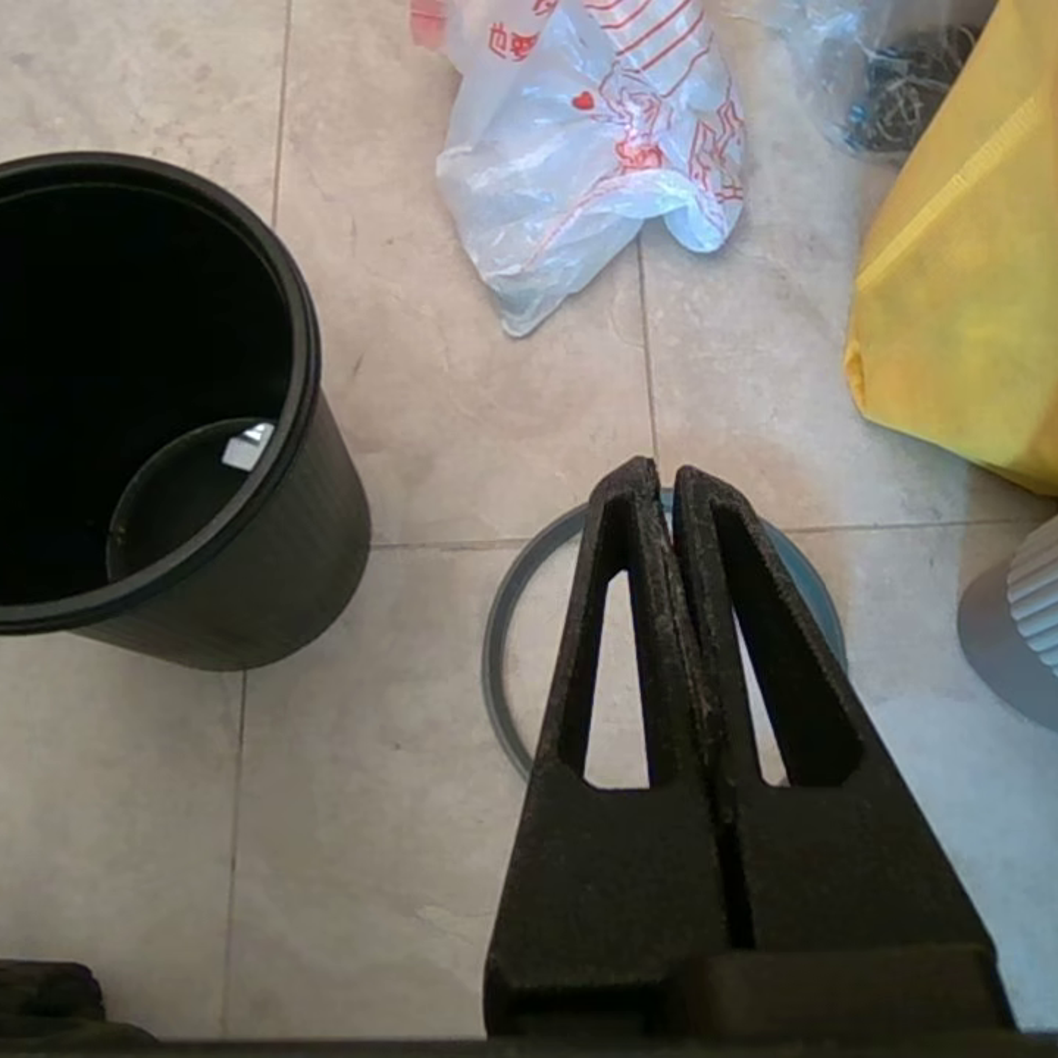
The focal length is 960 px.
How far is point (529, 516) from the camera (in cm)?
71.3
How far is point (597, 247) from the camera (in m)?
0.742
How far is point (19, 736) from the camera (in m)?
0.644
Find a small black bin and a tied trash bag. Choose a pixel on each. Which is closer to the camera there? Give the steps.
Small black bin: at (65, 465), depth: about 64.1 cm
Tied trash bag: at (594, 130), depth: about 71.0 cm
Depths: 64.1 < 71.0
Answer: small black bin
